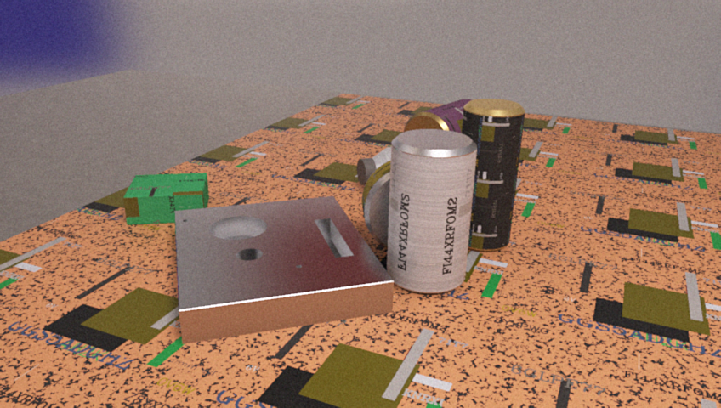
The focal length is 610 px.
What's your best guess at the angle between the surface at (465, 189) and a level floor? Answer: Approximately 90°.
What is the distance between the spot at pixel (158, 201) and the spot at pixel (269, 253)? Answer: Approximately 17.1 centimetres.
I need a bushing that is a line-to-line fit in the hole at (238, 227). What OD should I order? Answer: Approximately 5.0 centimetres.
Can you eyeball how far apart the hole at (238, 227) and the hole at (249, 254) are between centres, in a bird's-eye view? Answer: Approximately 5.5 centimetres.
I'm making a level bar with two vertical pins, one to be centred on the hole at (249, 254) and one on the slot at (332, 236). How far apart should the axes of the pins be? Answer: Approximately 7.5 centimetres.
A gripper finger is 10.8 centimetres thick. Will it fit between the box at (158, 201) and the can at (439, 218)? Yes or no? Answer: Yes.
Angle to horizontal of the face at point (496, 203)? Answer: Approximately 90°.
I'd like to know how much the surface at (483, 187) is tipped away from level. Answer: Approximately 90°.
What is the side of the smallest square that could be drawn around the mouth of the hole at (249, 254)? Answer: Approximately 2.1 centimetres.
